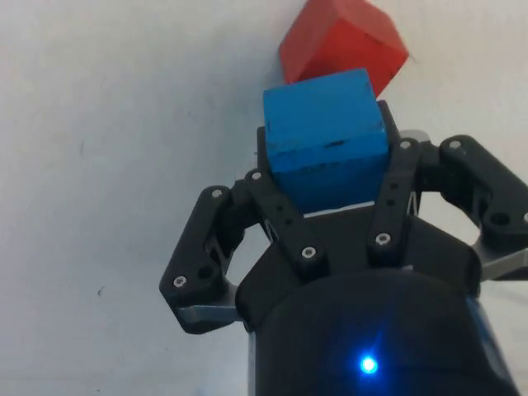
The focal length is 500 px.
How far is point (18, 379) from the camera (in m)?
0.590
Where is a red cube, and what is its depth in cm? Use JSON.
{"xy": [336, 36], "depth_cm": 25.5}
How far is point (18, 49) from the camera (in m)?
0.300
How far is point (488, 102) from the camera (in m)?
0.354
